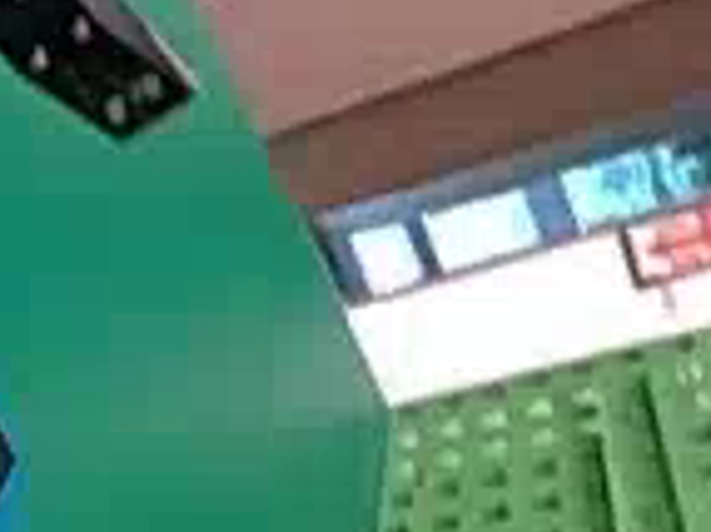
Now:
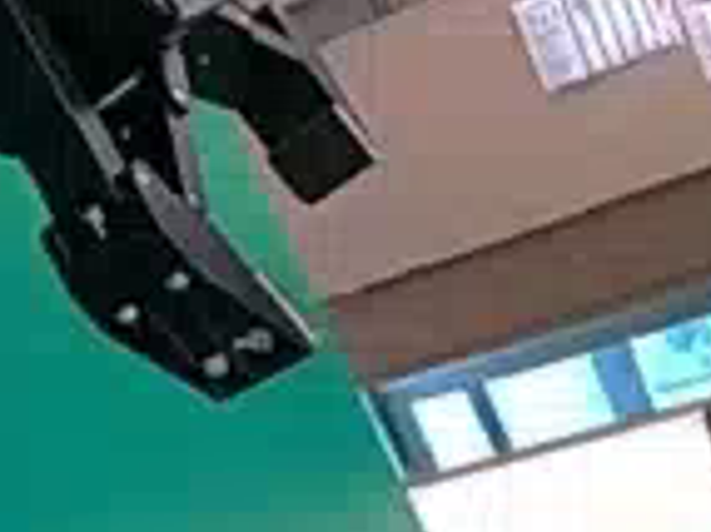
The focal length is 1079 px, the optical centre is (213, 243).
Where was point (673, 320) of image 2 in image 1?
[602, 155]
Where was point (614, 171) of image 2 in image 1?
[549, 6]
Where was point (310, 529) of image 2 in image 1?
[244, 329]
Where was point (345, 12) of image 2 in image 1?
out of view
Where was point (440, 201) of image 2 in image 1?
[379, 37]
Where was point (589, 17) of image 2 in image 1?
out of view
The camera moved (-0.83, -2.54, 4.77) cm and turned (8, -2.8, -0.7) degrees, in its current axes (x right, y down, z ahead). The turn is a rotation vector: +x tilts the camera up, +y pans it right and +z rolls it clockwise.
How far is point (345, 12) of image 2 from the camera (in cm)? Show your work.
Same point in image 1: out of view, so can't triangulate
Estimated depth ≈ 254.2 cm
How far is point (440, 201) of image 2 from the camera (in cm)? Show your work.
Same point in image 1: (379, 37)
Lens distortion: small
Without the rotation = (379, 37) rotated by (-8, 2.8, 0.7) degrees = (432, 191)
Shift in y = 191 - 201 = -10 px
Pixels from centre = 191 - 243 = -52 px
Depth = (focal length · move down - pixels from centre · move ahead) / shift = (1079 · (-2.54) - (-52) · 4.77) / (-10) = (-2740.66 - (-248.04)) / (-10) = -2492.62 / (-10) = 249.3 cm
